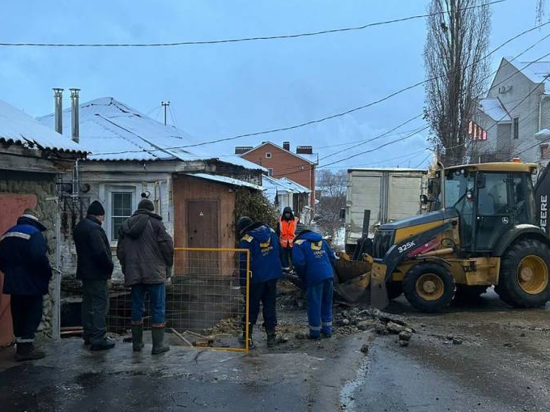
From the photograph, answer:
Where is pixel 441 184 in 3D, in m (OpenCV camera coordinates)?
(3.28, -0.42, 11.38)

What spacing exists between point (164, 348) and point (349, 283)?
16.7ft

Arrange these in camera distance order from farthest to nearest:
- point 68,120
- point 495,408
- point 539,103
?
point 539,103 → point 68,120 → point 495,408

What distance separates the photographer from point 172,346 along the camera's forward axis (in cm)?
712

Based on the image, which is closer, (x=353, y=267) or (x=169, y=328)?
(x=169, y=328)

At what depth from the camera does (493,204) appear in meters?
10.7

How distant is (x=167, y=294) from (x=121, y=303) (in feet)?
3.95

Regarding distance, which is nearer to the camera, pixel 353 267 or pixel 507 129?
pixel 353 267

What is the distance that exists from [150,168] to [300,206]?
24.6 m

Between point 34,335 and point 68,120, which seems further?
point 68,120

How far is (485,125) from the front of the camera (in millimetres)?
39664

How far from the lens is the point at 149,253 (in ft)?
20.4

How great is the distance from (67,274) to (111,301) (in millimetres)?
5229

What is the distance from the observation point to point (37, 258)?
5821 millimetres

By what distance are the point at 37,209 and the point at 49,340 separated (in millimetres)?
1721

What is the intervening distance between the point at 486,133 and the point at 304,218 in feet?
49.4

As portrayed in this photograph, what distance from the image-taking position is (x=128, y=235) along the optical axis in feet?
20.5

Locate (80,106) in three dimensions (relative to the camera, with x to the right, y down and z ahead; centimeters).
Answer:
(-716, -367, 2039)

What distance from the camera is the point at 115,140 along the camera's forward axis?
640 inches

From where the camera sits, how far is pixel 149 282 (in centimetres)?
620

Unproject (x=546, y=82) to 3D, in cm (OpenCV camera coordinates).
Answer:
(1675, -767, 3592)

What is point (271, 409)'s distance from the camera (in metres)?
4.69

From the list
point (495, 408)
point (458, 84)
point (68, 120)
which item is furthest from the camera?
point (458, 84)
